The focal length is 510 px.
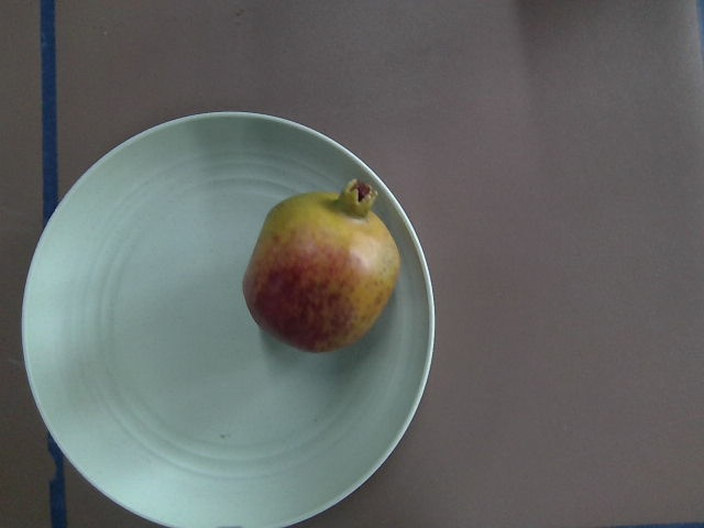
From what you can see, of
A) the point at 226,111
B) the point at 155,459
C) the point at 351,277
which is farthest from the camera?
the point at 226,111

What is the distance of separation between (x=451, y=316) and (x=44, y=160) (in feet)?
0.894

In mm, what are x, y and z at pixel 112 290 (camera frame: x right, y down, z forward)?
(-144, 17, 305)

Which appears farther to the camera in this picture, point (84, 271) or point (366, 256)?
point (84, 271)

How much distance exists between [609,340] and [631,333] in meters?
0.013

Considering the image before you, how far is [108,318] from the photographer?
0.305 metres

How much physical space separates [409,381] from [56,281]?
210 millimetres

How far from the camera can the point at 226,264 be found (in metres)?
0.305

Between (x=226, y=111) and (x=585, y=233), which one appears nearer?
(x=585, y=233)

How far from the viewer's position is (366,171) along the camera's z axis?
27.8 centimetres

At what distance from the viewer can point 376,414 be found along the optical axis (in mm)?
281

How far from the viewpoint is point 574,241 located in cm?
29.5

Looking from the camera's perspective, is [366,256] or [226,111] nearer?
[366,256]

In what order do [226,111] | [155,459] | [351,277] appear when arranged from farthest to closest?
[226,111], [155,459], [351,277]

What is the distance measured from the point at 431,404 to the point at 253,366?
106 mm

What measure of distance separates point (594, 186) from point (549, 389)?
0.121m

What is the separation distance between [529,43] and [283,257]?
0.655 feet

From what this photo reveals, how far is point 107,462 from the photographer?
0.929ft

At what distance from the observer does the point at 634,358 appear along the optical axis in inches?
11.38

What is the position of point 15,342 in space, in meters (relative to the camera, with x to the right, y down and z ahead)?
(-0.211, 0.050, 0.317)

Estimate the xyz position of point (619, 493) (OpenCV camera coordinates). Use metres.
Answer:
(0.150, 0.130, 0.286)

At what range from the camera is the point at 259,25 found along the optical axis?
1.039 ft

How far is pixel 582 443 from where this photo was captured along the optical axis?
28.9cm
